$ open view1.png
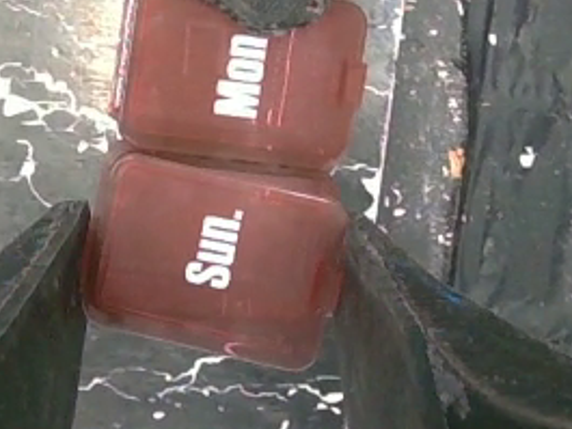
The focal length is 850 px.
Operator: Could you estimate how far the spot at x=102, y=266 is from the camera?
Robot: 14.0 cm
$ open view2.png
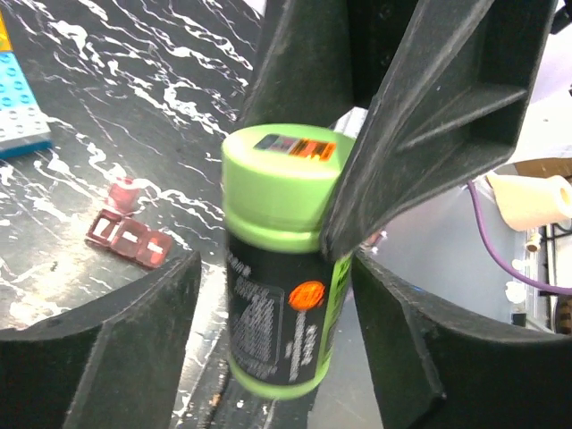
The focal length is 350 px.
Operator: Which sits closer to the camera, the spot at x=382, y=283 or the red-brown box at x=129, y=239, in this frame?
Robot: The spot at x=382, y=283
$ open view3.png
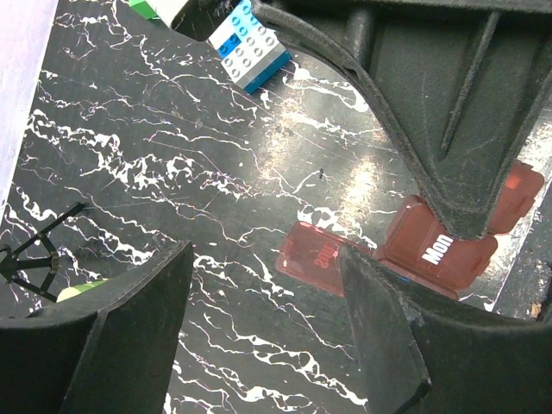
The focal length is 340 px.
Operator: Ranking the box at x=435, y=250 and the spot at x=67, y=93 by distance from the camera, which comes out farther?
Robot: The spot at x=67, y=93
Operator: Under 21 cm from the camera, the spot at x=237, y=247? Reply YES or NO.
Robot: NO
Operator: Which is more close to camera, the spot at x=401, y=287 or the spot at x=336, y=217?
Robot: The spot at x=401, y=287
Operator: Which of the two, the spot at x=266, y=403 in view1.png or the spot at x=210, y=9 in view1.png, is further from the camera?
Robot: The spot at x=266, y=403 in view1.png
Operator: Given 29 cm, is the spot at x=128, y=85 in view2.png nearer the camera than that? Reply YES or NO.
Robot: NO
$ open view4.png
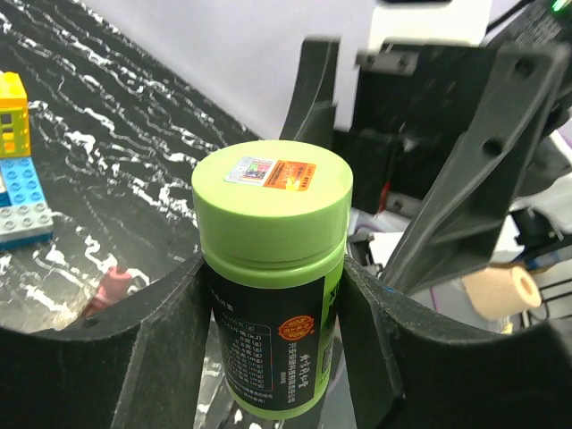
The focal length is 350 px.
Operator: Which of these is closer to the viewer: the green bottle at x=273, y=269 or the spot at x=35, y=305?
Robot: The green bottle at x=273, y=269
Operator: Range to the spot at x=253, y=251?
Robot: 9.5 cm
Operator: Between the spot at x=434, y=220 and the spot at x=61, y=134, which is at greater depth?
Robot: The spot at x=61, y=134
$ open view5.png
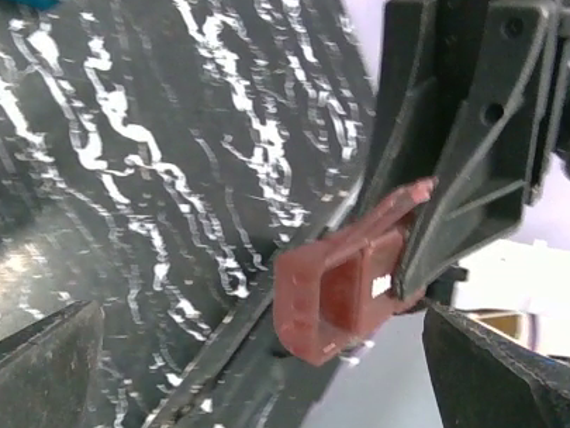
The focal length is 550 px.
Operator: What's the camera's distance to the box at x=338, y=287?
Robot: 20.2 cm
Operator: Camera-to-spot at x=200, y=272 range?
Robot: 45.4 cm
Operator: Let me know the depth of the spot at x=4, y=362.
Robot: 9.3 cm
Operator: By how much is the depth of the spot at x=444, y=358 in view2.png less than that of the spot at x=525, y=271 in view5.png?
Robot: 41.8 cm
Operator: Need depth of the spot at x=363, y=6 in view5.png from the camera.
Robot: 71.0 cm
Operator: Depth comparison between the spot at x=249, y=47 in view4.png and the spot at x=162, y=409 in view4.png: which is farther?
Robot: The spot at x=249, y=47 in view4.png
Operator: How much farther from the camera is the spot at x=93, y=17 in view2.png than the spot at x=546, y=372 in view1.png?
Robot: 37.9 cm
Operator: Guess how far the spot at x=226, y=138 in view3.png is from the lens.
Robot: 41.0 cm
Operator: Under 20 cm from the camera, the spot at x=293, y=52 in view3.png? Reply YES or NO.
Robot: NO
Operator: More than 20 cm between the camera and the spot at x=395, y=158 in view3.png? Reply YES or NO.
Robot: YES
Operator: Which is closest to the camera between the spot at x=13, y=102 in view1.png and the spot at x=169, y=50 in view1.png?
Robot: The spot at x=169, y=50 in view1.png
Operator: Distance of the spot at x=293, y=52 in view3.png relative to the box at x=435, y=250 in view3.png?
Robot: 31.0 cm
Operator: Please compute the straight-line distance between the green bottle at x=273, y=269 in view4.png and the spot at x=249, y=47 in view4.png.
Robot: 63.3 cm
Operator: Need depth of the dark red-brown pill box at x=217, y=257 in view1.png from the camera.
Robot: 14.1 cm
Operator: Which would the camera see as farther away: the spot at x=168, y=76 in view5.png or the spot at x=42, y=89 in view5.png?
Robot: The spot at x=168, y=76 in view5.png
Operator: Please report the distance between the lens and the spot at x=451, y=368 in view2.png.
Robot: 7.2 cm
